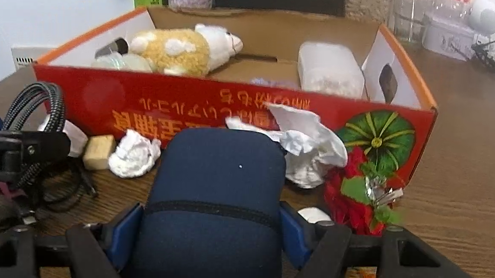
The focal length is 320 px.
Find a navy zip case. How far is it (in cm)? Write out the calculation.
Position in the image: (217, 188)
Opposite edges: (144, 210), (280, 214)
Size in pixels = √((280 − 144)² + (214 − 210)²) = 136 px
Physical size ≈ 5.7 cm
Distance from the camera = focal length × physical size / size in pixels = 320 × 5.7 / 136 = 13.4 cm
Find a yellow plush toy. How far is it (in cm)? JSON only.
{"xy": [183, 49], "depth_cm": 32.8}
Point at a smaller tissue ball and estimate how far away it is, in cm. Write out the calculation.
Position in the image: (133, 156)
Opposite edges: (121, 178), (146, 137)
Size in pixels = √((146 − 121)² + (178 − 137)²) = 48 px
Physical size ≈ 3.6 cm
Distance from the camera = focal length × physical size / size in pixels = 320 × 3.6 / 48 = 24.0 cm
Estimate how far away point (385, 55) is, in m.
0.306
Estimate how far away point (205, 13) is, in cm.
41.1
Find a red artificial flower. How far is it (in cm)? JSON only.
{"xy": [358, 192], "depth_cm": 15.8}
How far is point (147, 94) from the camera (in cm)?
22.8
